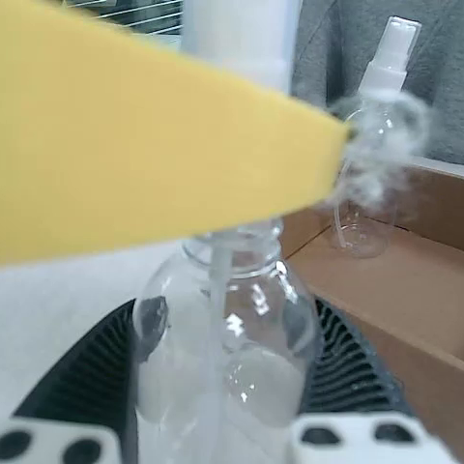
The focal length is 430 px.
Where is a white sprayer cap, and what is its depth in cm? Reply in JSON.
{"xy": [387, 72], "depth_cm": 25.0}
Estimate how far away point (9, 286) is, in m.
0.337
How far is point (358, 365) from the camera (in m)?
0.093
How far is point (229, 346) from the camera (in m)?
0.096
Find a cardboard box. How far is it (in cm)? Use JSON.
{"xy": [440, 304], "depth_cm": 28.8}
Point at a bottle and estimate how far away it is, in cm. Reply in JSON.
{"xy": [266, 335], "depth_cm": 9.6}
